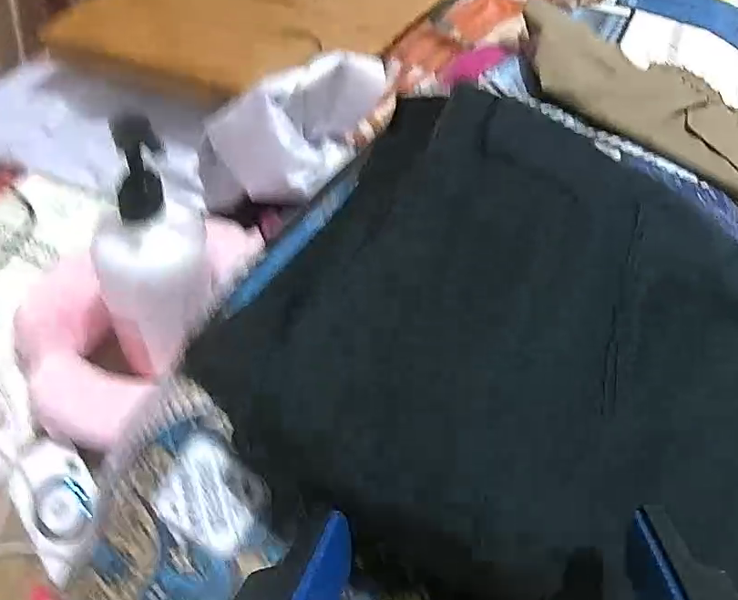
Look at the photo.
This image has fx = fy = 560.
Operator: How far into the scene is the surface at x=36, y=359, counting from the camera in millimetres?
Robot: 329
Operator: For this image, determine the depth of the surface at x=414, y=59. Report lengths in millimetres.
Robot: 566
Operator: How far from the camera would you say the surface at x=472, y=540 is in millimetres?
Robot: 122
